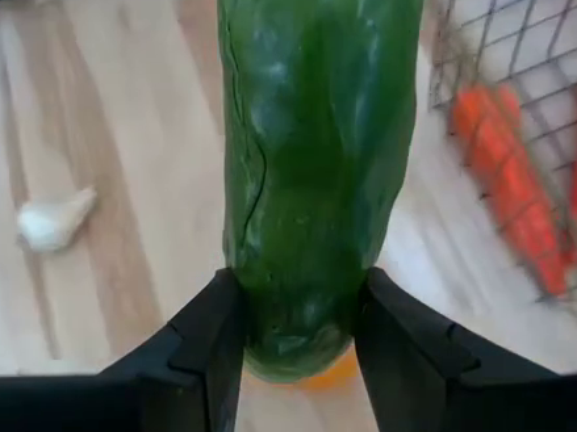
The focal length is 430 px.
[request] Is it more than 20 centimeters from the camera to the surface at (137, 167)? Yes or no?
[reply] Yes.
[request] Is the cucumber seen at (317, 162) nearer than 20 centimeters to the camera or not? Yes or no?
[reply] Yes.
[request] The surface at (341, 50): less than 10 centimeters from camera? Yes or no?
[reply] Yes.
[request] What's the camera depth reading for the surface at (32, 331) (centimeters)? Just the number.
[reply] 32.8
